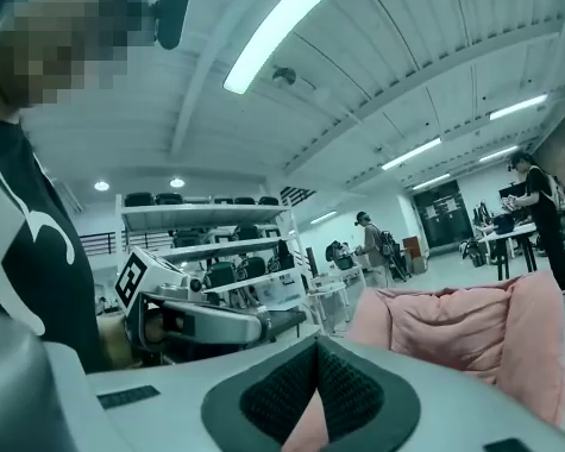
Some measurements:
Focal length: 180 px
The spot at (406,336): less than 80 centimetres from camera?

yes

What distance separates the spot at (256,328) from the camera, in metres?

0.153

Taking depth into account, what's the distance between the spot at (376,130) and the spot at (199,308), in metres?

3.519

